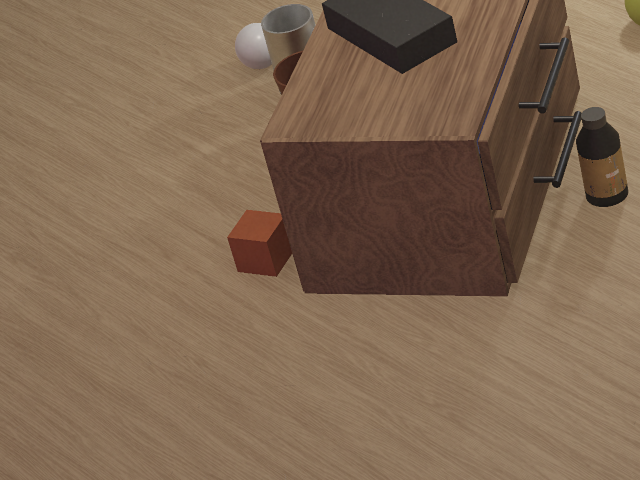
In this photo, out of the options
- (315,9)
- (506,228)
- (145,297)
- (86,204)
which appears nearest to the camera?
(506,228)

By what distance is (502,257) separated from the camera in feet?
8.933

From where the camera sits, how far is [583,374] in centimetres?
260.1

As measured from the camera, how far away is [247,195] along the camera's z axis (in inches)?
119.09

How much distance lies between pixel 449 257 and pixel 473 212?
0.082 m

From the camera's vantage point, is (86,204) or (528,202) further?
(86,204)

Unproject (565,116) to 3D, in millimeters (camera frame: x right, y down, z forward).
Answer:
(315, -158, 2896)

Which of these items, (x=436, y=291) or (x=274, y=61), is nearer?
(x=436, y=291)

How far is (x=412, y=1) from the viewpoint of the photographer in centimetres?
279.2

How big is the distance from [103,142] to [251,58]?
243mm

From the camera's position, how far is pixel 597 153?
2.787 meters

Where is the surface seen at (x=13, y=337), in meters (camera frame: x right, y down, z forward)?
(-0.392, 0.125, 2.891)

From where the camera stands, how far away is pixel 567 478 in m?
2.474

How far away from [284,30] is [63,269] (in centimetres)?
48.8

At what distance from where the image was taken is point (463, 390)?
2.624 meters

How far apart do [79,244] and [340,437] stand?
58.2 cm

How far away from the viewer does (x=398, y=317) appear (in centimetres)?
275.5
